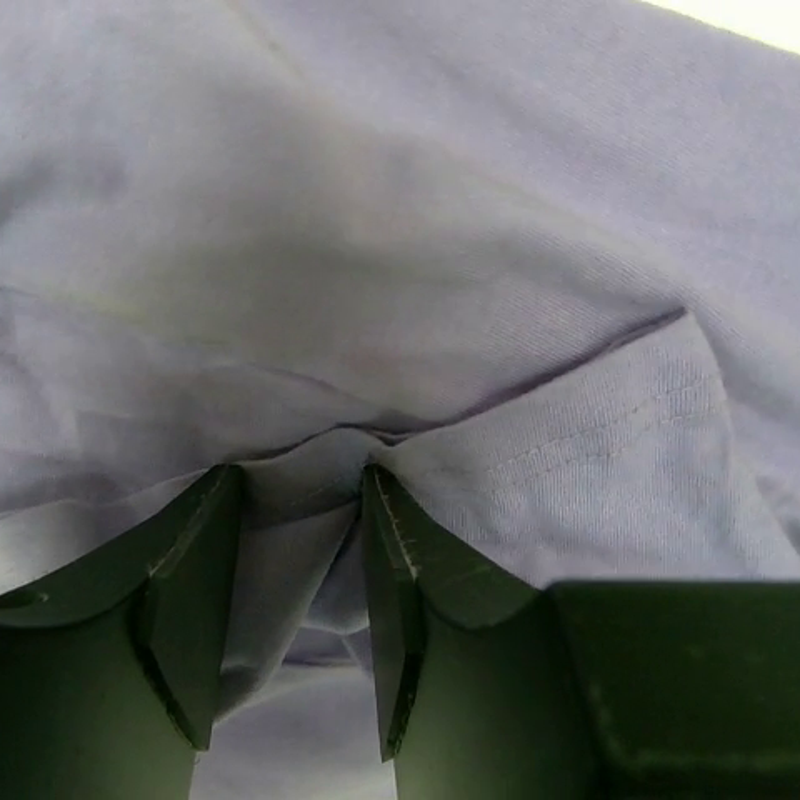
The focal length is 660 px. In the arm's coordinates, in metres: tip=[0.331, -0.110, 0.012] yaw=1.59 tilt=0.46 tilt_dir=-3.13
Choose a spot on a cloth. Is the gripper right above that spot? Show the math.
Cloth: at (529, 257)
Going straight down, the gripper lands at: (298, 479)
Gap right in the image ≈ 0.043 m
Gap up in the image ≈ 0.052 m
Image right, in the arm's axes = (cos(yaw), sin(yaw)) = (cos(1.59), sin(1.59)) = (-0.019, 1.000)
Image up, in the arm's axes = (-sin(yaw), cos(yaw)) = (-1.000, -0.019)
Move = gap right × image right + gap up × image up = 0.043 × (-0.019, 1.000) + 0.052 × (-1.000, -0.019) = (-0.053, 0.042) m
New position = tip + move = (0.331, -0.110) + (-0.053, 0.042) = (0.278, -0.068) m
Distance to move = √((-0.053)² + 0.042²) = 0.068 m
Lined up (within 0.02 m)? 0.068 ≥ 0.02, so no
